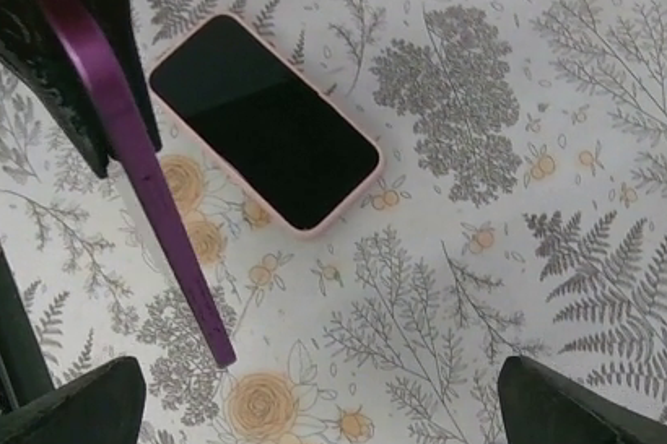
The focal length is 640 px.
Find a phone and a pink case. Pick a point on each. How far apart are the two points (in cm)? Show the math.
Phone: at (282, 140), depth ≈ 38.3 cm
Pink case: at (236, 176), depth ≈ 38.1 cm
Gap across the image ≈ 3.5 cm
Depth gap = 38.3 − 38.1 = 0.2 cm
Distance = √(gap across the image² + depth gap²) = √(3.5² + 0.2²) = 3.5 cm
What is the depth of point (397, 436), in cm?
36.3
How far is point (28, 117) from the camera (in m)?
0.410
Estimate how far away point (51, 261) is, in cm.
39.3
